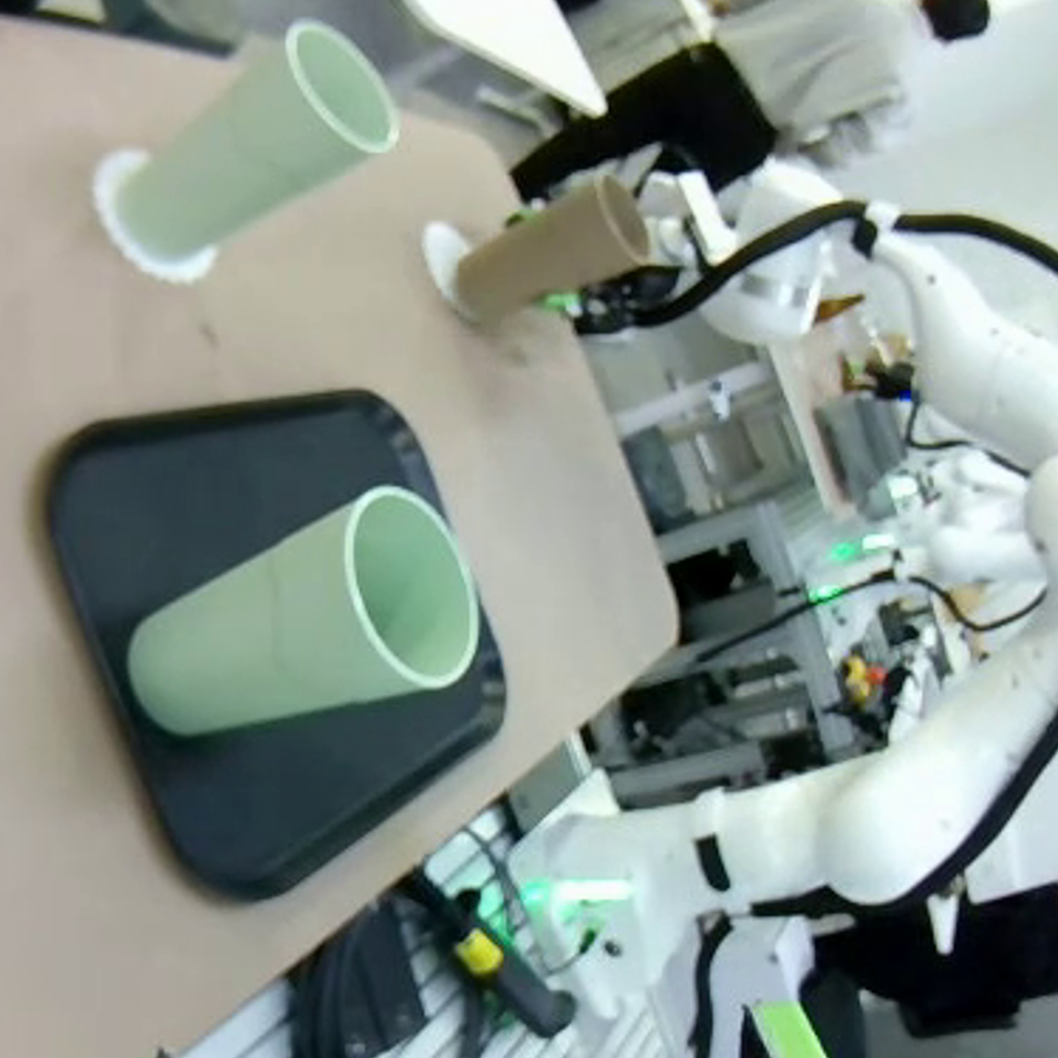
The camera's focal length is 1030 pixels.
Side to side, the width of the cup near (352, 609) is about 7 cm.
